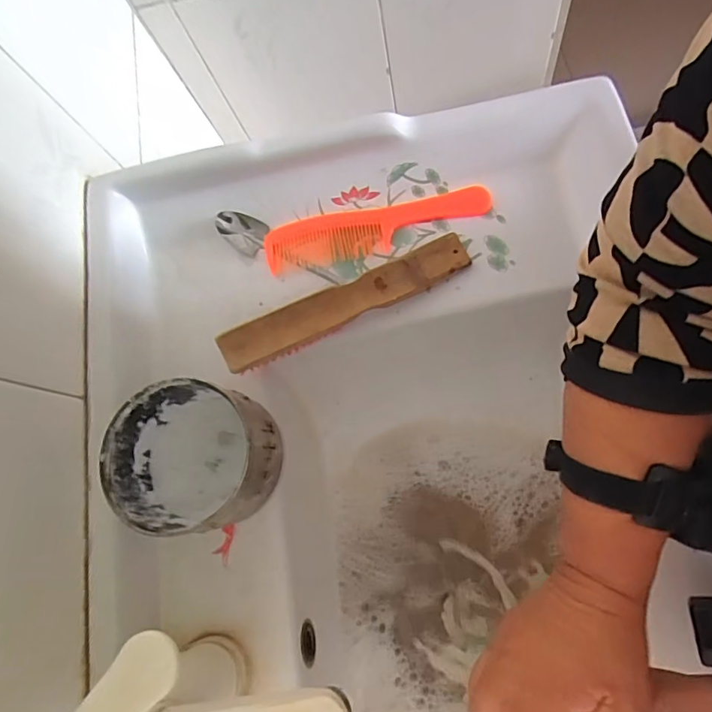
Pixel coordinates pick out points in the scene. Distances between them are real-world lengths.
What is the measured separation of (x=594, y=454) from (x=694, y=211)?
0.461 ft

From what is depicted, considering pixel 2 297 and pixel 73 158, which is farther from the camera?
pixel 73 158

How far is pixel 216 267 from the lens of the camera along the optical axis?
45.6 cm

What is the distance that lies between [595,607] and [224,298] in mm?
359

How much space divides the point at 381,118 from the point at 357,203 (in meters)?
0.073

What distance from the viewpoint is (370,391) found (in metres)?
0.485

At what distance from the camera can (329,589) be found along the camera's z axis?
47.4 cm

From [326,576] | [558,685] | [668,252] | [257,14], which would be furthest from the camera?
[257,14]

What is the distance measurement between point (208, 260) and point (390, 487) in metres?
0.270

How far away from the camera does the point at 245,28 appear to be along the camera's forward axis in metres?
0.660

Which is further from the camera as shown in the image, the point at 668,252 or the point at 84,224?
the point at 84,224

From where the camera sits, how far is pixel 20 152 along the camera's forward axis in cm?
38.6

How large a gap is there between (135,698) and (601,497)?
0.242 m

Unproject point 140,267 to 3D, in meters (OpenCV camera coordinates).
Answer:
(-0.183, -0.076, 0.448)

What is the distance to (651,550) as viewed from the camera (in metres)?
0.271

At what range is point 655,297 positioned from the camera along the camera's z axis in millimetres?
238

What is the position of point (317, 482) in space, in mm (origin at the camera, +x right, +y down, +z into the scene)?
(-36, 125, 503)

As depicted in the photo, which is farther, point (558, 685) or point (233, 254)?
point (233, 254)

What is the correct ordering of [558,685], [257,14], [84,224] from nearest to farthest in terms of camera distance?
[558,685], [84,224], [257,14]

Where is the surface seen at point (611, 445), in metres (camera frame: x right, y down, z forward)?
(0.142, 0.049, 0.267)

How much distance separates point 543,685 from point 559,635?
1.03 inches

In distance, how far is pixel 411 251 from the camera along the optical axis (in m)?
0.419

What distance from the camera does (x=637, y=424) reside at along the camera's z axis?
263mm
